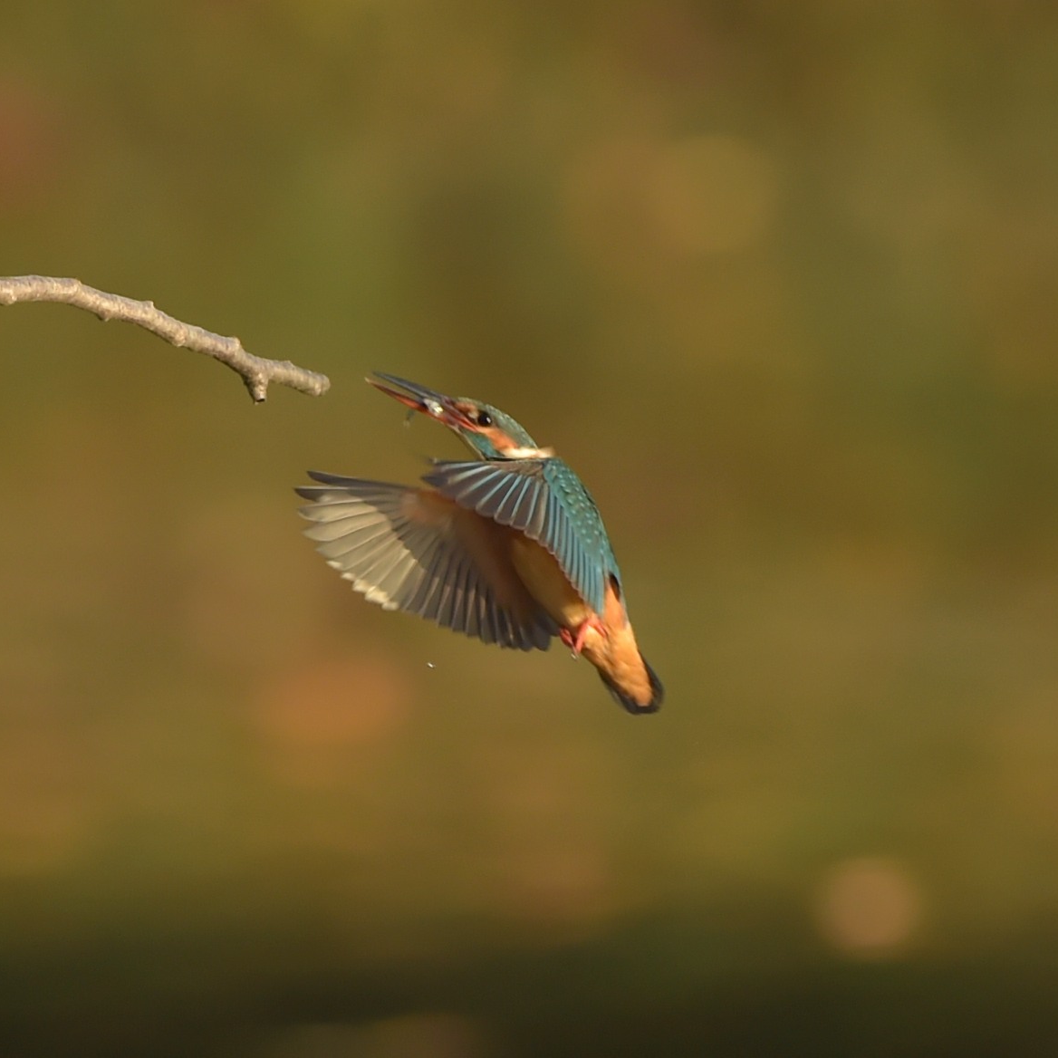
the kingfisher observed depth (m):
0.908
